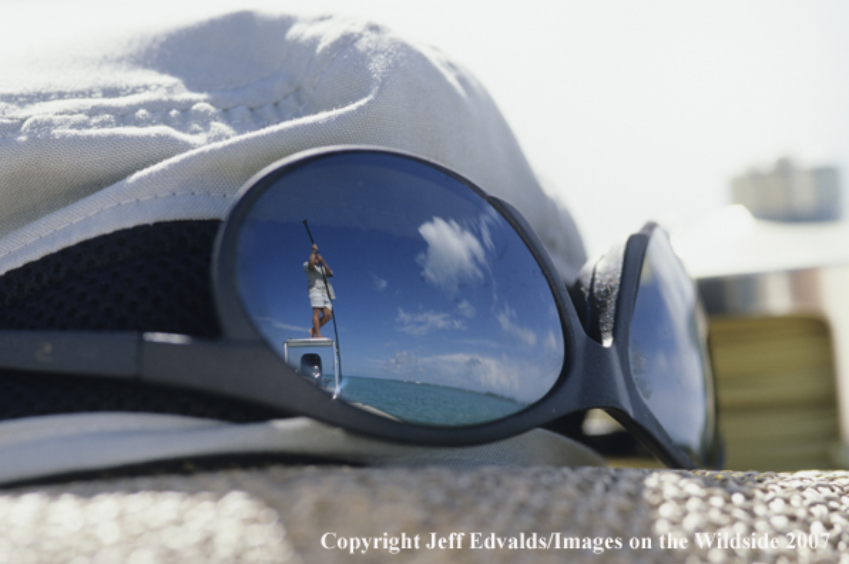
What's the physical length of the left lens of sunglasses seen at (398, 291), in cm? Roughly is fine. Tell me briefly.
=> Somewhere around 6 centimetres.
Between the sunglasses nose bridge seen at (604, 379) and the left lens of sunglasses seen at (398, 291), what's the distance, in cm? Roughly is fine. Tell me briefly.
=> About 5 centimetres, straight-line.
